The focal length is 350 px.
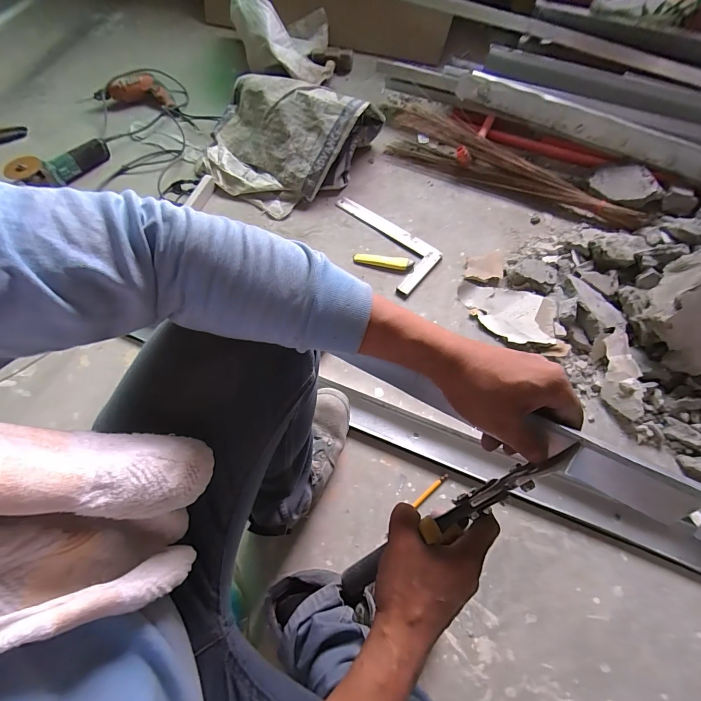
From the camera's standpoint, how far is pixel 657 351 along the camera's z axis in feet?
2.57

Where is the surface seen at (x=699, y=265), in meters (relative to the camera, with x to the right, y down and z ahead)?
(0.725, -0.177, 0.738)

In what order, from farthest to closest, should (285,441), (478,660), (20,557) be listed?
(478,660), (285,441), (20,557)

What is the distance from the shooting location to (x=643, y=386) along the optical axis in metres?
0.74

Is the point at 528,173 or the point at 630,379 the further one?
the point at 528,173

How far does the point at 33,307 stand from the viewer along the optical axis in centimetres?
19.6

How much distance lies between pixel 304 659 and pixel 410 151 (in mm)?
1239

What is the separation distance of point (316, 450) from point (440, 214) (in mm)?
738

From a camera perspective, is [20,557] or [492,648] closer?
[20,557]

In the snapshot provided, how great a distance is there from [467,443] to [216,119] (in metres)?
1.27

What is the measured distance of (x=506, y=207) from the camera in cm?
100.0

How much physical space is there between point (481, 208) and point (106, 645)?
3.631 ft

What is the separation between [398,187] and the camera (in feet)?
3.38

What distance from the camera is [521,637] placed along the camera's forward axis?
0.60 m

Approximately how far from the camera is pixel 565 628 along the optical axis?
23.79 inches

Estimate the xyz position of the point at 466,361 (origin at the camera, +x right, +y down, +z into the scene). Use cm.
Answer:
(9.0, 0.9, 27.4)

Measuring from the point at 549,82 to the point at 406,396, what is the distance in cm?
97.8

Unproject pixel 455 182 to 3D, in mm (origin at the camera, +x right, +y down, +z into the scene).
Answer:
(306, -490, 1033)

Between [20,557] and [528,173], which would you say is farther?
[528,173]

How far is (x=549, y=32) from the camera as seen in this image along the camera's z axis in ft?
3.63

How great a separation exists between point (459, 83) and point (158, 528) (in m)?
1.27

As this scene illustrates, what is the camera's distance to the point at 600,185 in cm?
96.1

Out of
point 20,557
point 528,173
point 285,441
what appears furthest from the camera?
point 528,173
